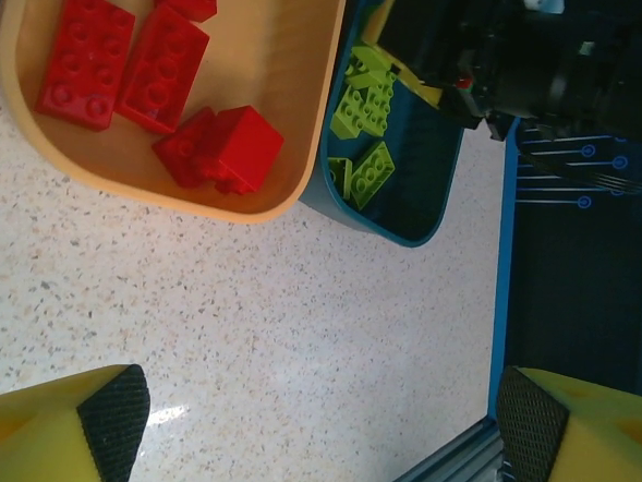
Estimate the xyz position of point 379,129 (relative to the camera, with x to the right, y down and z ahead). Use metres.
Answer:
(0.054, -0.102, 0.387)

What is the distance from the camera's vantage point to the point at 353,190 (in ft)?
1.218

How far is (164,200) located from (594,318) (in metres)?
0.633

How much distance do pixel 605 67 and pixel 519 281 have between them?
0.529 m

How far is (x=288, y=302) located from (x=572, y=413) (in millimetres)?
289

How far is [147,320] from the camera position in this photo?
0.266 metres

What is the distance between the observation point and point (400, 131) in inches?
16.62

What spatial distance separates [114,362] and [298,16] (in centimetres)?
25.8

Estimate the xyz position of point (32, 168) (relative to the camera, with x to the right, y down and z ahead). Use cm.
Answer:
(-15.0, -3.8, 21.6)

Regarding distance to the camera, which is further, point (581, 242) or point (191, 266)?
point (581, 242)

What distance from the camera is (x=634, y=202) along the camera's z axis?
0.570m

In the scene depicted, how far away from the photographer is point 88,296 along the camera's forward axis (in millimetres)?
241

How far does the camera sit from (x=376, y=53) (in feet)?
1.075

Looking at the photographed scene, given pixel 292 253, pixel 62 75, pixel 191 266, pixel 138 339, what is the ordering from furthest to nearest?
pixel 292 253 > pixel 191 266 > pixel 138 339 > pixel 62 75

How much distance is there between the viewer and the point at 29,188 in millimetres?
216

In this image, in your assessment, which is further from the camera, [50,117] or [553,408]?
[50,117]

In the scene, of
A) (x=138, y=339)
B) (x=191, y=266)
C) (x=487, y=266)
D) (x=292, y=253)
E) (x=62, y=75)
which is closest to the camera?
(x=62, y=75)

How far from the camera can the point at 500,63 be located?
0.231m

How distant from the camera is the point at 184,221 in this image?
27.8cm

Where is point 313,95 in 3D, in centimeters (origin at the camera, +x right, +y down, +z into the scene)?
(-0.5, -9.4, 27.2)

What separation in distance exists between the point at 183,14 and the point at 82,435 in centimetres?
25.2

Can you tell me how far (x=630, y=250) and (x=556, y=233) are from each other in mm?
95

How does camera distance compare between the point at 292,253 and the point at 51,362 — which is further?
the point at 292,253
